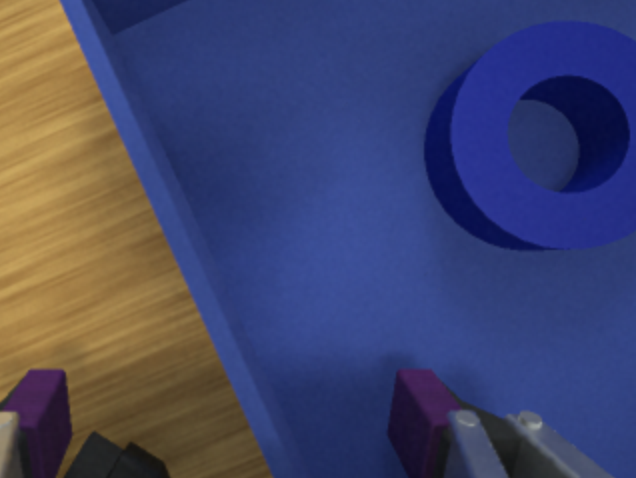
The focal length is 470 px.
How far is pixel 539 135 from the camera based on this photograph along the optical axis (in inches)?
6.39

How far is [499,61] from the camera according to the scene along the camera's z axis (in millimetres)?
141

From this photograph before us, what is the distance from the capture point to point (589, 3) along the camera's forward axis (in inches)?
6.59

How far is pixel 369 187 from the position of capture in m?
0.15

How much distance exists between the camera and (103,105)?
0.14 metres

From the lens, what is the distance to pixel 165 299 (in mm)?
143
